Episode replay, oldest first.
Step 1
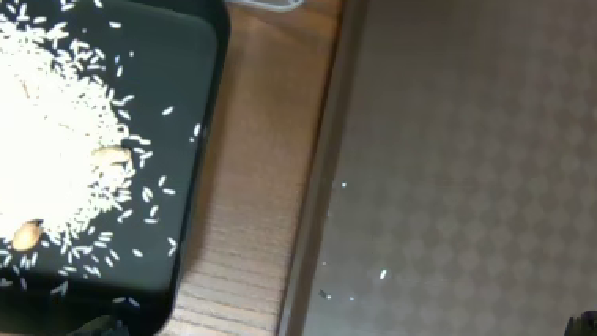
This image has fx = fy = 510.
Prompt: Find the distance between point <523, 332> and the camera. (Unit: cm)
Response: roughly 30.6 centimetres

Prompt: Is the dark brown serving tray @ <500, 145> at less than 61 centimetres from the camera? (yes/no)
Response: yes

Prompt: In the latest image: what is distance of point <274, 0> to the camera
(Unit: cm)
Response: roughly 29.8 centimetres

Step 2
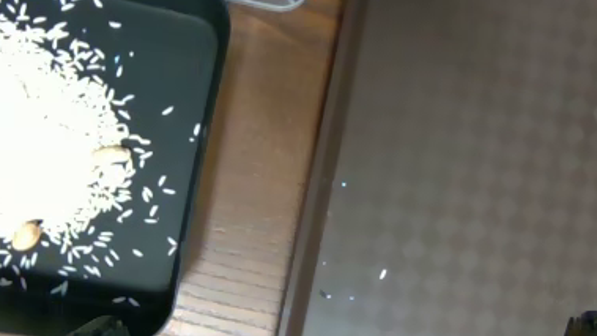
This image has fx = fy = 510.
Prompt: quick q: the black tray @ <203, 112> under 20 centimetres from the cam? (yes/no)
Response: no

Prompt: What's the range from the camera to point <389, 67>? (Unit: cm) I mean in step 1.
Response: roughly 30.3 centimetres

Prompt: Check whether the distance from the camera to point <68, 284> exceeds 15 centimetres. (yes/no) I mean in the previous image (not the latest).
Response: yes

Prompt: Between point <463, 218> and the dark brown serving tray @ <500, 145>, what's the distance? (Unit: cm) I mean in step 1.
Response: roughly 5.0 centimetres

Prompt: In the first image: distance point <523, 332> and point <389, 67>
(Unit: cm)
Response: roughly 18.3 centimetres

